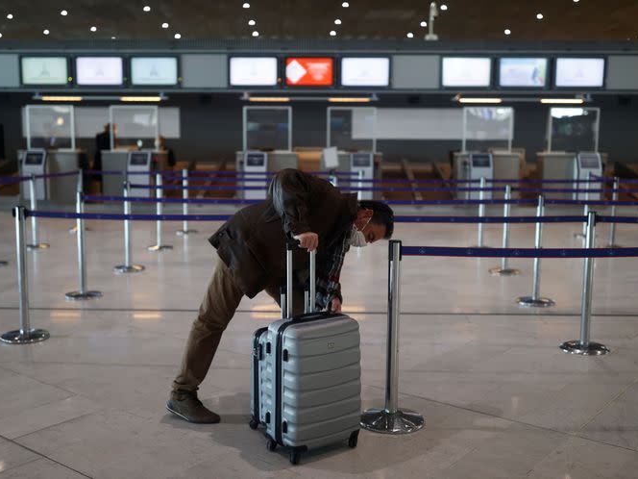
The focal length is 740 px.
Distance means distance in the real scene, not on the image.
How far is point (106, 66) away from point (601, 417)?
51.6ft

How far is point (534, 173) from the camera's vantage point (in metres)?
19.7

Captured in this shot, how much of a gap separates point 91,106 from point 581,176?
45.6 ft

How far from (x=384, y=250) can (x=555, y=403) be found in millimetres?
6340

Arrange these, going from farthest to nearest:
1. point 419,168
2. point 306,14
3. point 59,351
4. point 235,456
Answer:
point 419,168 > point 306,14 > point 59,351 > point 235,456

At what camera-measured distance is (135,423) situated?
13.8 ft

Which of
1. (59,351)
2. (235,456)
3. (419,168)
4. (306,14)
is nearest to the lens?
(235,456)

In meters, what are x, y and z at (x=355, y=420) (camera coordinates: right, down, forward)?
(0.19, 0.95, 3.88)

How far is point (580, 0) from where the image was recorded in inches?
604

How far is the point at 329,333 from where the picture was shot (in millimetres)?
3690

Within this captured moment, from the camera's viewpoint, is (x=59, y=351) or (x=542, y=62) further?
(x=542, y=62)

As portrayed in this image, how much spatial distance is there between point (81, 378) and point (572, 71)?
1543 cm

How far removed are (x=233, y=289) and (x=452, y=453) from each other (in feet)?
4.79

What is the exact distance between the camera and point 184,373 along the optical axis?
423 centimetres

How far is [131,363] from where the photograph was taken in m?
5.31

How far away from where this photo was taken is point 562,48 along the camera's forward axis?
59.8 ft

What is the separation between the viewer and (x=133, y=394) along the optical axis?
15.3 ft

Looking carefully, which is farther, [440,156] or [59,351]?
[440,156]

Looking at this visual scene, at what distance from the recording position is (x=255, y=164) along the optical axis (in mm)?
17251

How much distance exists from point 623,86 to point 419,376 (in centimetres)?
1507

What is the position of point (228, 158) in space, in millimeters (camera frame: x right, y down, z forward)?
(-2774, -2480, 22503)

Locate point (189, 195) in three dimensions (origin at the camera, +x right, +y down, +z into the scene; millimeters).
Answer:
(-3222, -1090, 18358)

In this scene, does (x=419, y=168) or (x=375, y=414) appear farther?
(x=419, y=168)
